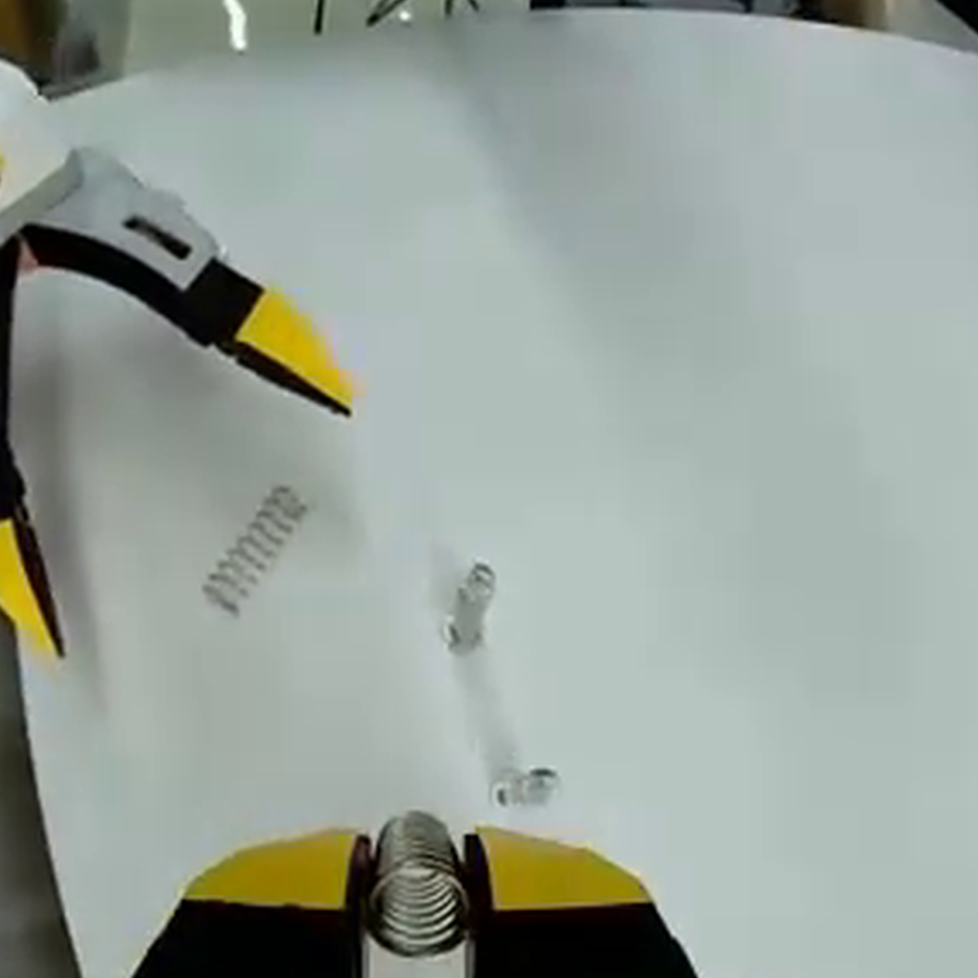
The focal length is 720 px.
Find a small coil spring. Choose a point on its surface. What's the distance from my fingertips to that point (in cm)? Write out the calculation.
Where the fingertips would meet: at (414, 849), depth ~ 12.5 cm
Small coil spring: at (247, 559), depth ~ 28.9 cm
Forward = object depth - fingertip depth = 28.9 - 12.5 = 16.4 cm
Right of the fingertips ~ -6.3 cm
Down from the fingertips ~ -4.6 cm
Total distance = sqrt(forward**2 + right**2 + down**2) = sqrt(16.4**2 + (-6.3)**2 + (-4.6)**2) = 18.2 cm
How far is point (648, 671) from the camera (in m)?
0.27
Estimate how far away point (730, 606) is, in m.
0.28
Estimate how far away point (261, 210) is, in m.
0.38
